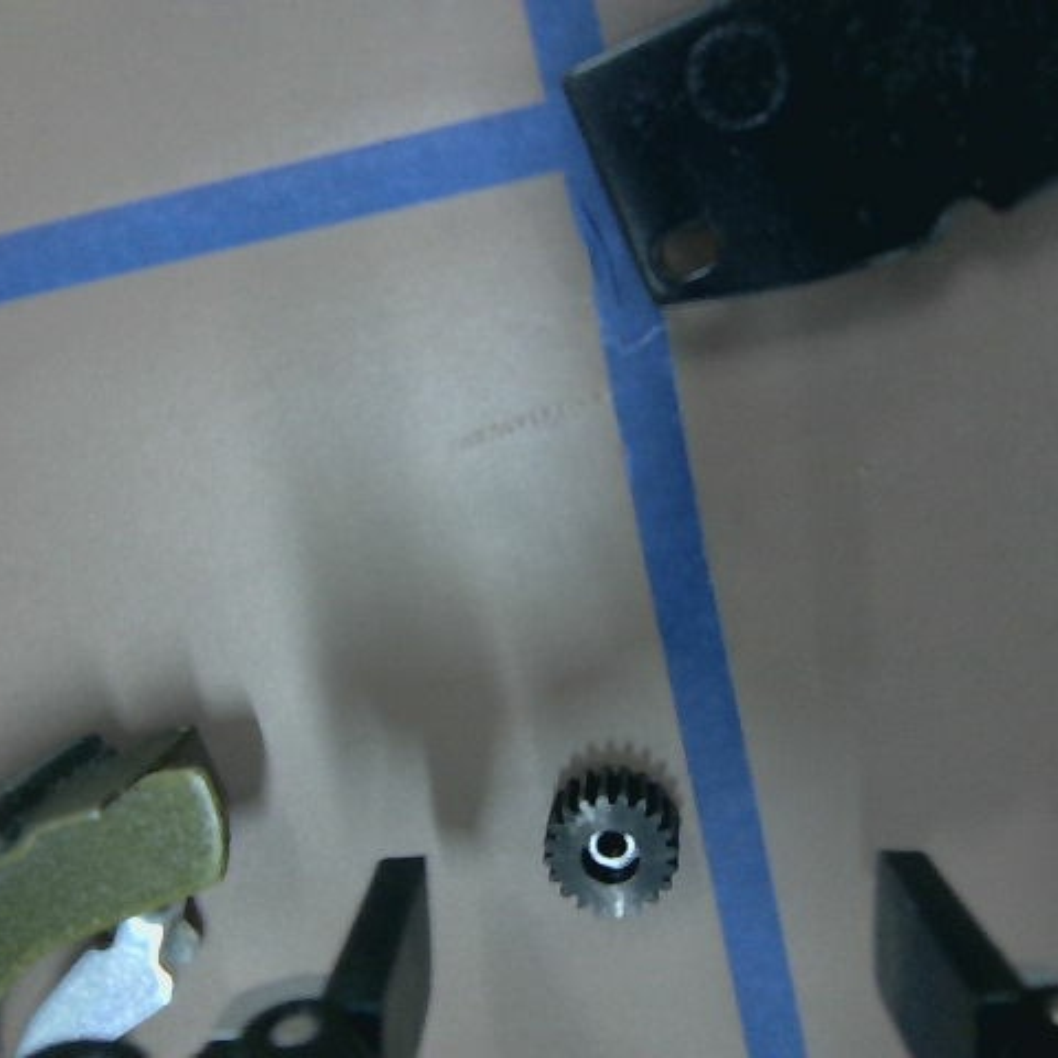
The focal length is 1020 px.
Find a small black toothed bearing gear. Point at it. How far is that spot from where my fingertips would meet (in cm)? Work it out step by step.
Where the fingertips would meet: pixel (649, 899), depth ≈ 16.0 cm
Small black toothed bearing gear: pixel (611, 836), depth ≈ 16.5 cm
Ahead = object depth - fingertip depth = 16.5 - 16.0 = 0.5 cm
Right of the fingertips ≈ -0.6 cm
Down from the fingertips ≈ -0.8 cm
Straight-line distance = √(ahead² + right² + down²) = √(0.5² + (-0.6)² + (-0.8)²) = 1.1 cm
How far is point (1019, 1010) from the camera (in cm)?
10.9
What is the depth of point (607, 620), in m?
0.17
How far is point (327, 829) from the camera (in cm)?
17.6
